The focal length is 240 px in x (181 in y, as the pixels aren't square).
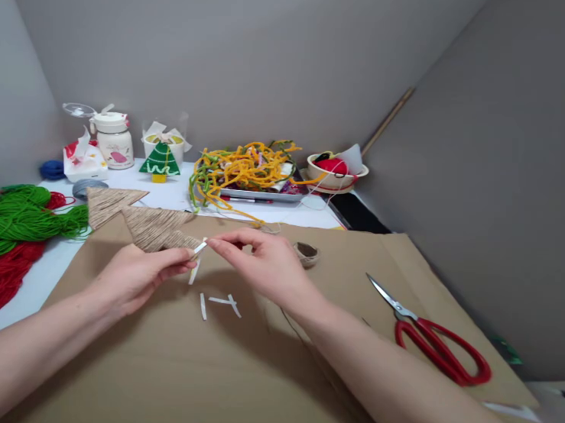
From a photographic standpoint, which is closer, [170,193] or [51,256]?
[51,256]

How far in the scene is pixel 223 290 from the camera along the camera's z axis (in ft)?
1.180

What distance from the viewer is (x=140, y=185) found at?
497mm

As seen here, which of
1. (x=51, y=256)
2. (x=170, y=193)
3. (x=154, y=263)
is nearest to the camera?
(x=154, y=263)

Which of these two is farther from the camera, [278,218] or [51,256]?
[278,218]

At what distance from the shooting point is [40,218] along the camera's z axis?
0.267 metres

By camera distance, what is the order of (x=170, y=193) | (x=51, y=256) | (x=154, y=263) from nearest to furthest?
(x=154, y=263), (x=51, y=256), (x=170, y=193)

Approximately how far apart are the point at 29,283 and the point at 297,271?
0.372 meters

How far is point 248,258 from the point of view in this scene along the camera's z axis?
0.254 m

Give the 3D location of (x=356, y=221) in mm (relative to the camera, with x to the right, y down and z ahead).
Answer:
(153, 27, 653)

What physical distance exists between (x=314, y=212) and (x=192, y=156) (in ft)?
1.139

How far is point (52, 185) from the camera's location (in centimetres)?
40.9

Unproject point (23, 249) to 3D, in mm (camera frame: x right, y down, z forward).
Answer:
(-374, 83, 255)

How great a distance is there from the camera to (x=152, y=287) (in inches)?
10.18

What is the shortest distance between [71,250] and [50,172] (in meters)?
0.283

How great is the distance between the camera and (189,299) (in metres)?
0.332

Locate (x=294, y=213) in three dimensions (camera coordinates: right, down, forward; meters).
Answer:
(0.021, 0.003, 0.577)

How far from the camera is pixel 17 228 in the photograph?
0.792 ft

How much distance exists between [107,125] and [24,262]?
1.308 ft

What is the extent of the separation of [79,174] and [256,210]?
1.382ft

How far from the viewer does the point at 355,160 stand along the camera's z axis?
0.672 metres

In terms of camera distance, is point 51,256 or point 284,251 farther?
point 51,256

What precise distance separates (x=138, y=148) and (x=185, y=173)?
0.152m
